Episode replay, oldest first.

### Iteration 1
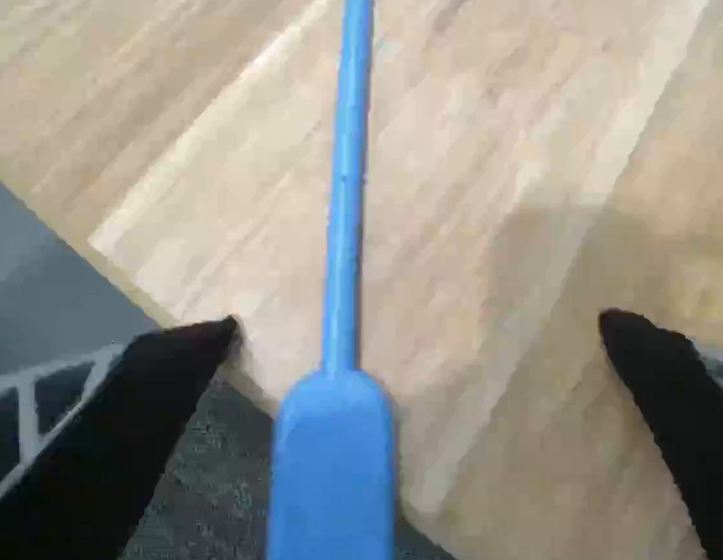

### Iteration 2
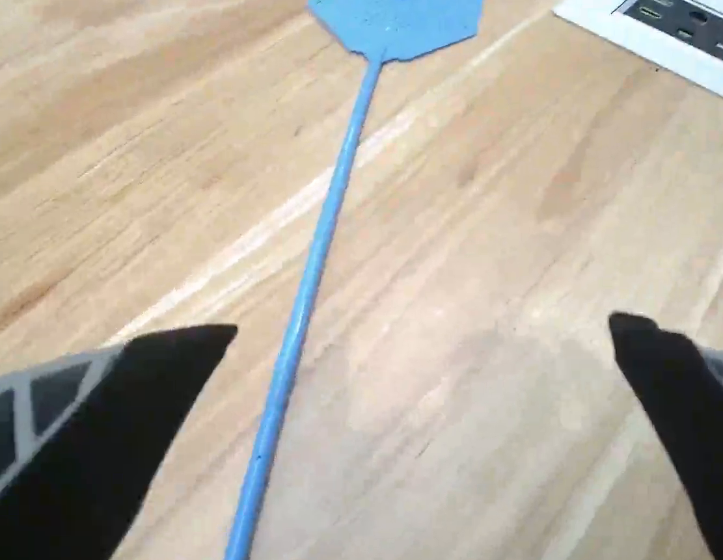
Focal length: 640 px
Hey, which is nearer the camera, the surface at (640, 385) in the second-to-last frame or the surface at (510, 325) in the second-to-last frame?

Comparing how far the surface at (640, 385) in the second-to-last frame and the surface at (510, 325) in the second-to-last frame are from the camera, the nearer is the surface at (640, 385) in the second-to-last frame.

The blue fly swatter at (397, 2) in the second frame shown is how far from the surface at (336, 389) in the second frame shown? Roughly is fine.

Going straight from the surface at (336, 389) in the second frame shown to the blue fly swatter at (397, 2) in the second frame shown covers 25 cm.

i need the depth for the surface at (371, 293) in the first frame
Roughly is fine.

The z-distance from the camera to the surface at (371, 293) in the first frame is 13 cm.

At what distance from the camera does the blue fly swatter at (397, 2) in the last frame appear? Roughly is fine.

The picture puts the blue fly swatter at (397, 2) in the last frame at a depth of 37 cm.

